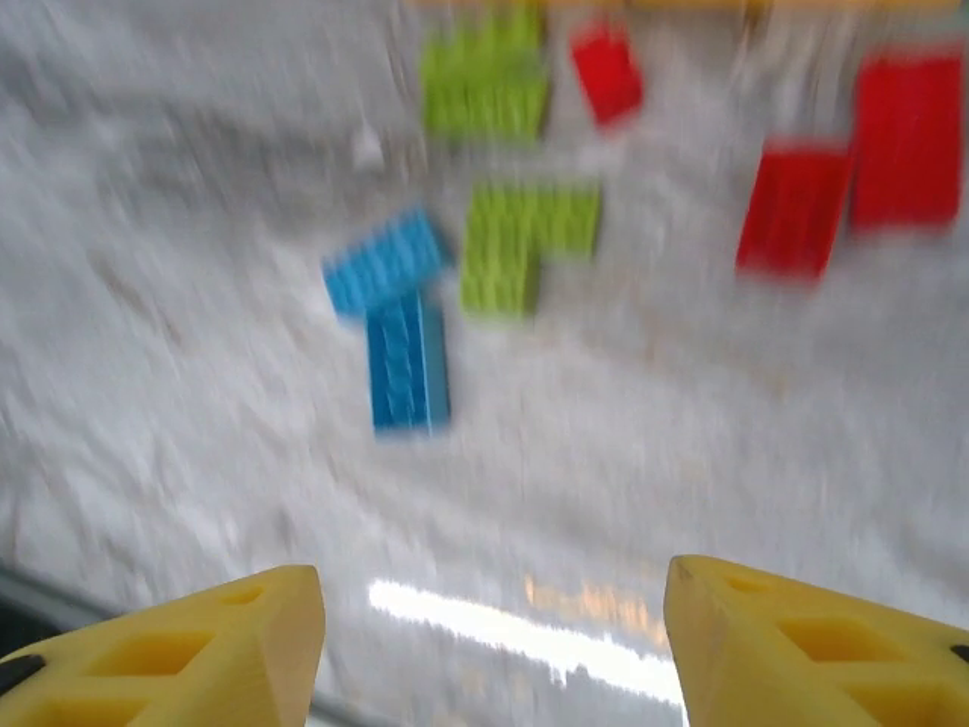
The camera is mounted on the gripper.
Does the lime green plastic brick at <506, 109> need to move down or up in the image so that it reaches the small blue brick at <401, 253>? down
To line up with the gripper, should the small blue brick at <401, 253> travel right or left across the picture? right
